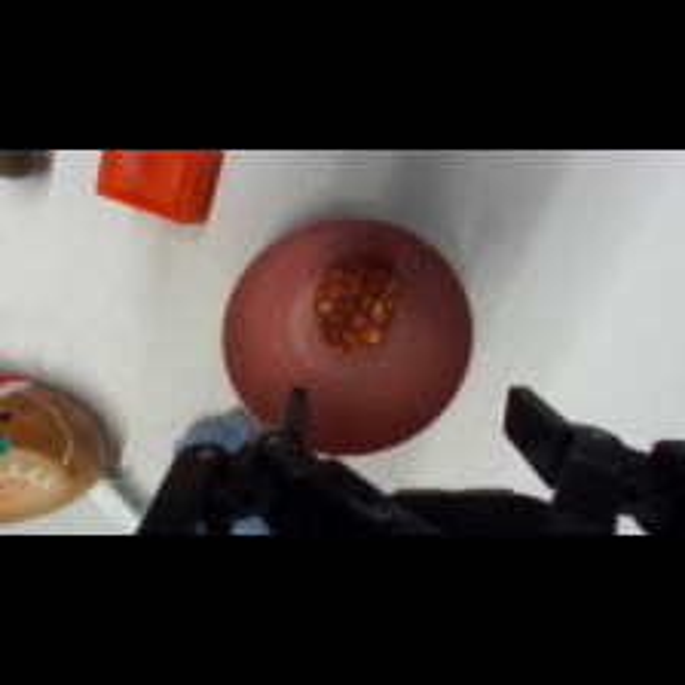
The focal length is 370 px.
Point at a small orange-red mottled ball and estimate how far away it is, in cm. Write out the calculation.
Pixel: (356, 304)
Edge pixels: (354, 264), (354, 353)
Apparent size = 353 - 264 = 89 px
Real size ~ 6.9 cm
Distance = focal length * real size / apparent size = 370 * 6.9 / 89 = 28.7 cm
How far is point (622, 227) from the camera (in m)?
0.303
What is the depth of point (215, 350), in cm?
31.5
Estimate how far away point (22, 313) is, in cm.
29.9
